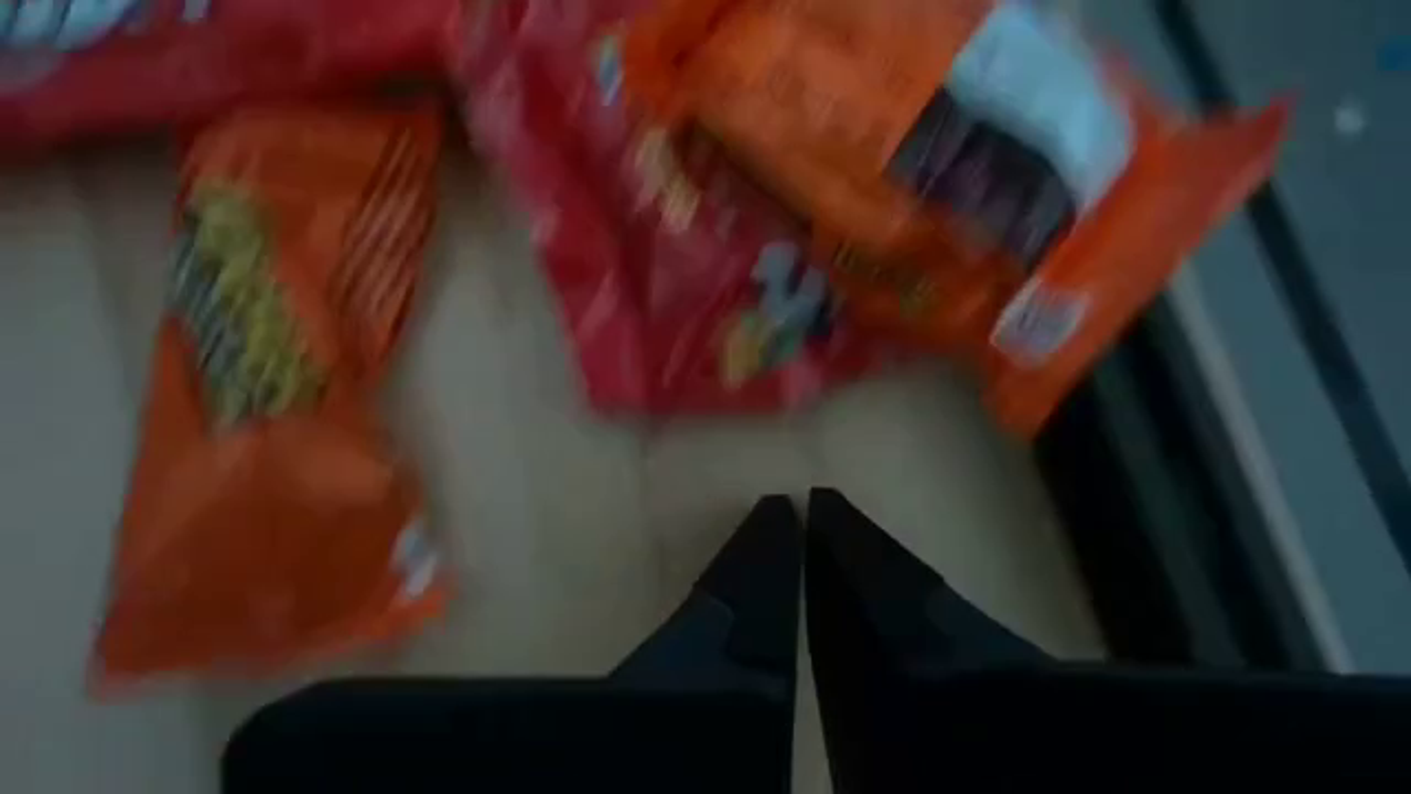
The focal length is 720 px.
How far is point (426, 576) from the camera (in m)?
0.097
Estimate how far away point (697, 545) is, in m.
0.109
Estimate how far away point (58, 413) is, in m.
0.102
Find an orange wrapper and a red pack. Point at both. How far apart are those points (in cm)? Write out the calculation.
Orange wrapper: pixel (276, 572), depth ≈ 8.7 cm
Red pack: pixel (708, 329), depth ≈ 10.4 cm
Offset in the image plane ≈ 6.1 cm
Depth offset = 10.4 − 8.7 = 1.7 cm
Distance = √(offset in the image plane² + depth offset²) = √(6.1² + 1.7²) = 6.3 cm
